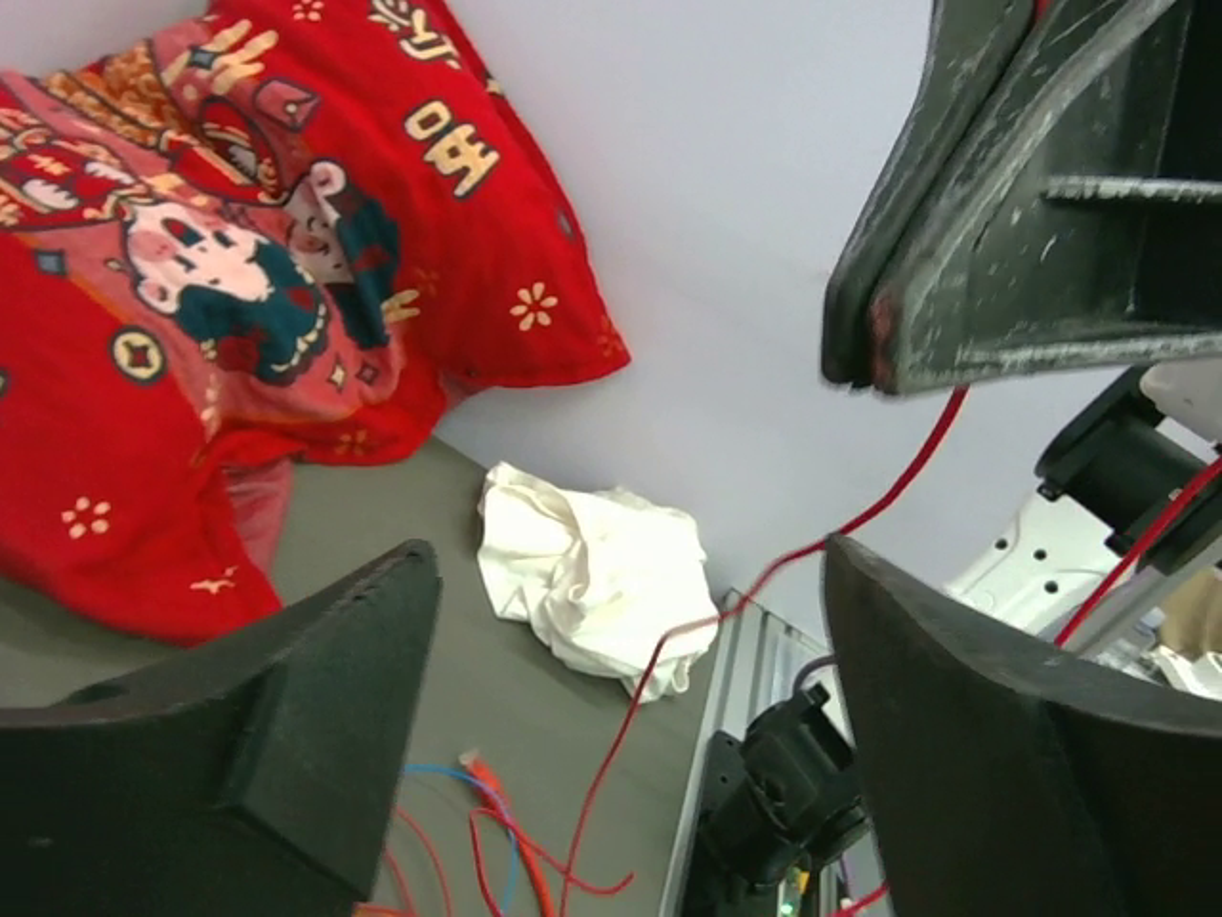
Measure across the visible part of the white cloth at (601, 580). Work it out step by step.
Real span ≈ 21.3 cm
Opposite edges: (481, 538), (706, 618)
Span in the image = √((706 − 481)² + (618 − 538)²) = 239 px
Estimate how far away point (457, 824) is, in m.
0.452
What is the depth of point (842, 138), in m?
0.630
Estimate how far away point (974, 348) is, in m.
0.091
